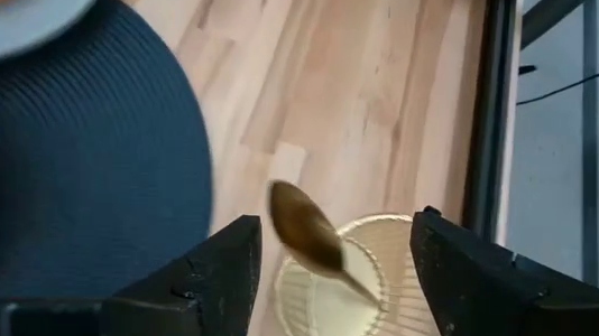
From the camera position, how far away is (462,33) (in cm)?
34.3

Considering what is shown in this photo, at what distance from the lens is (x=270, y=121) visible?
0.930 feet

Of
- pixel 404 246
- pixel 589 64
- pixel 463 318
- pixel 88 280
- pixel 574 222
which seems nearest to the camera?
pixel 463 318

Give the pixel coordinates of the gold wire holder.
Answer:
[346, 285]

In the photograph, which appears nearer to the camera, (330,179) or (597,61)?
(330,179)

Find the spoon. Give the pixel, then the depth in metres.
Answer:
[307, 231], 0.135 metres

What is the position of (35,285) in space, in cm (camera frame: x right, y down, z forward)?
(-16.1, 7.1, 22.3)

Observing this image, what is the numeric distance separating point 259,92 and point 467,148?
18.4cm

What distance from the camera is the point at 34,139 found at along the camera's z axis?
0.24m

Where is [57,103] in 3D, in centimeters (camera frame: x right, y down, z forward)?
(-16.9, -4.5, 25.4)

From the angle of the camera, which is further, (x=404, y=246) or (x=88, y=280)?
(x=404, y=246)

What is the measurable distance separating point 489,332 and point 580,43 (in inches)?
76.62

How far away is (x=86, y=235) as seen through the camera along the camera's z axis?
236mm

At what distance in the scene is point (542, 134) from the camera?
133.9cm

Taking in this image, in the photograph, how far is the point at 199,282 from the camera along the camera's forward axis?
0.06 meters

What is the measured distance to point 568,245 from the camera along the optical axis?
122.7 cm

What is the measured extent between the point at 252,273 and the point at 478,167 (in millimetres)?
266

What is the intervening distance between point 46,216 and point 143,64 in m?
0.12

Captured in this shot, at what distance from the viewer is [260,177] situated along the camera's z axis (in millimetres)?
271
